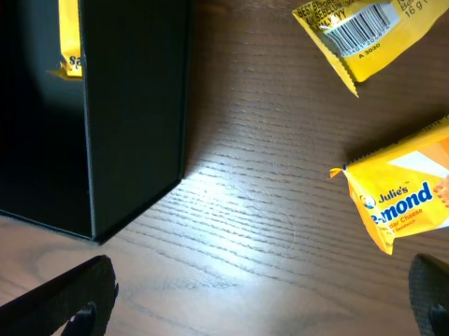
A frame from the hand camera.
Question: Because of the yellow-orange snack packet at <421, 182>, which side of the frame is the safe lane, left or right?
Answer: Left.

Question: If pixels are streamed from the bottom row upward, does the yellow packet at <363, 31> arrive before the yellow-orange snack packet at <421, 182>?
Answer: No.

Question: To set a sponge in the opposite half of the image from the yellow packet at <363, 31>, should the robot put it in the right or left half?
Answer: Left.

Question: If you slide a sheet of paper down over the printed photo from its top edge, which of the yellow-orange snack packet at <421, 182> or the yellow packet at <363, 31> gets hidden first?
Answer: The yellow packet.

